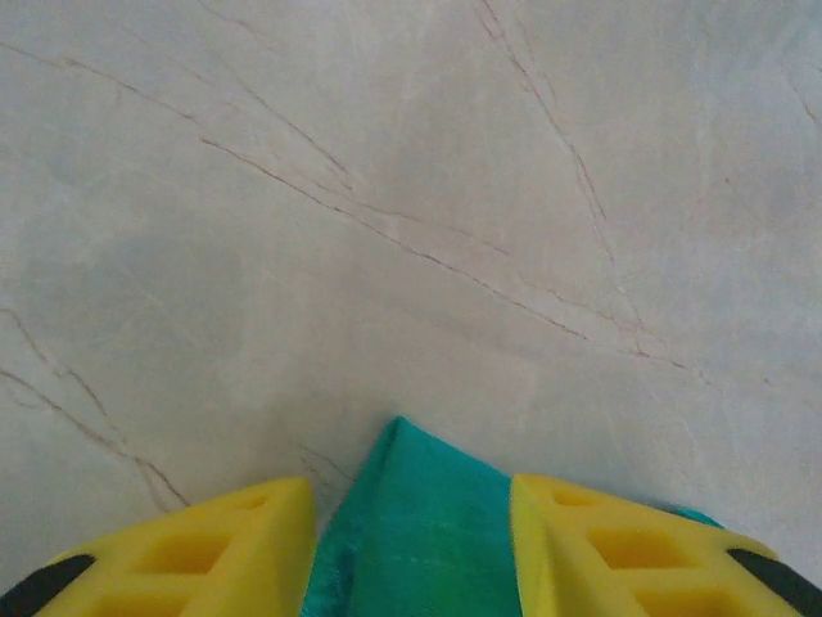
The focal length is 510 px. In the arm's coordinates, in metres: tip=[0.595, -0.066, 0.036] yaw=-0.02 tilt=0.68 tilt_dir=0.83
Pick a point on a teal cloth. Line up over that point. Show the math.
Teal cloth: pixel (415, 545)
Going straight down, the gripper lands at: (398, 494)
Error right in the picture ≈ 0.003 m
Error up in the picture ≈ -0.010 m
Picture right, in the arm's axes = (cos(yaw), sin(yaw)) = (cos(-0.02), sin(-0.02)) = (1.000, -0.020)
Picture up, in the arm's axes = (-sin(yaw), cos(yaw)) = (0.020, 1.000)
Move = error right × picture right + error up × picture up = 0.003 × (1.000, -0.020) + (-0.010) × (0.020, 1.000) = (0.003, -0.010) m
Goal = tip + move = (0.595, -0.066) + (0.003, -0.010) = (0.598, -0.076) m
Length of the move = √(0.003² + (-0.010)²) = 0.010 m
Already lined up (within 0.02 m)? 0.010 < 0.02, so yes
